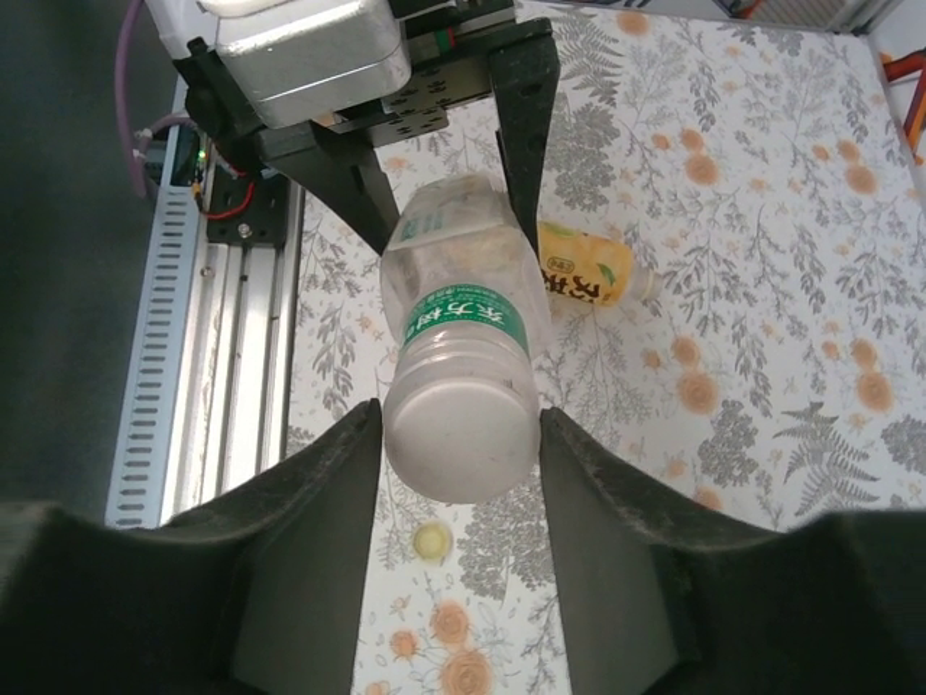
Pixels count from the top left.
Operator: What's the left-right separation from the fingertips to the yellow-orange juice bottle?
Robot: 10.5 centimetres to the right
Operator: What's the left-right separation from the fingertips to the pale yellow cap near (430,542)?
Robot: 2.8 centimetres to the left
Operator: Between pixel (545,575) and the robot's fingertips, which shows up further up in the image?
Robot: the robot's fingertips
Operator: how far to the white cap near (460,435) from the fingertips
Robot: about 1.1 centimetres
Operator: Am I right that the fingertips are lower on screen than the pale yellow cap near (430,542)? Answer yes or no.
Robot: no
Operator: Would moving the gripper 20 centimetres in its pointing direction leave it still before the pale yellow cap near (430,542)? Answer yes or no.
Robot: no
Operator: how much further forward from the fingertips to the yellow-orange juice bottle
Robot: about 29.7 centimetres
